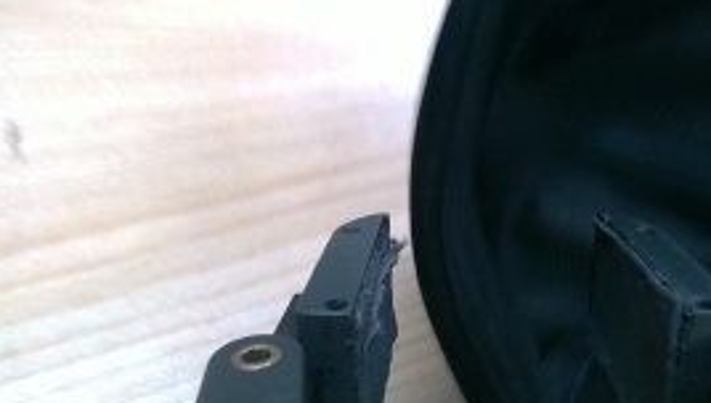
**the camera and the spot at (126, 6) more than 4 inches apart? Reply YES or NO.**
YES

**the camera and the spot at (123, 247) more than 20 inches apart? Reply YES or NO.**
NO

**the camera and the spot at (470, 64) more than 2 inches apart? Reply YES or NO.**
YES

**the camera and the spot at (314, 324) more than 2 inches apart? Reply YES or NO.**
YES

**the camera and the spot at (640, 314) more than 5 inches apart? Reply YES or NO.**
NO

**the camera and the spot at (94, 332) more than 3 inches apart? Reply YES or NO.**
YES

